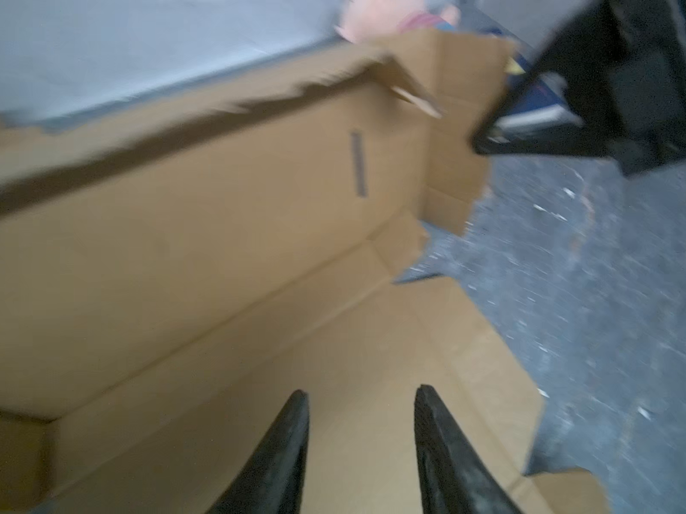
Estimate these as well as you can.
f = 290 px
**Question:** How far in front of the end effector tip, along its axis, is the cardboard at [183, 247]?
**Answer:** 10.2 centimeters

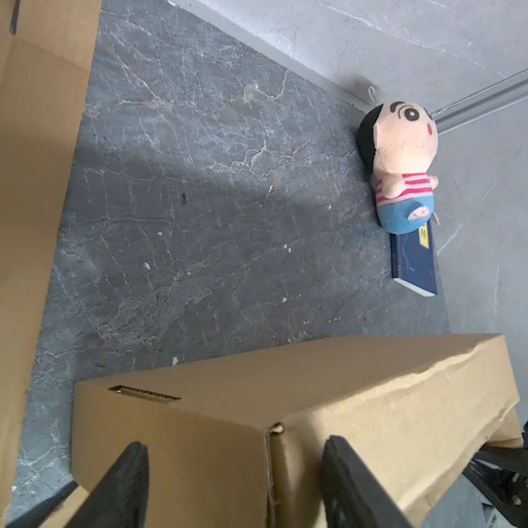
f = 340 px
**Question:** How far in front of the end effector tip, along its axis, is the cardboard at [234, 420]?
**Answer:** 0.6 centimeters

